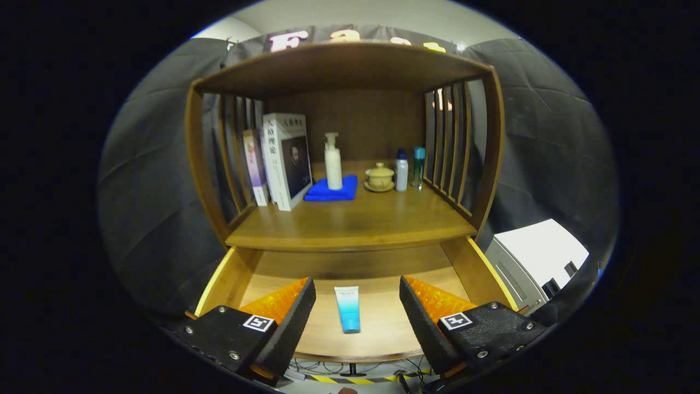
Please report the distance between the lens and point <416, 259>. ~39.8 centimetres
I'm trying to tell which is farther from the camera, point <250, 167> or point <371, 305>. point <250, 167>
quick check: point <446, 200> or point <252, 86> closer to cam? point <252, 86>
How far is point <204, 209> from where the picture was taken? ~24.9 centimetres
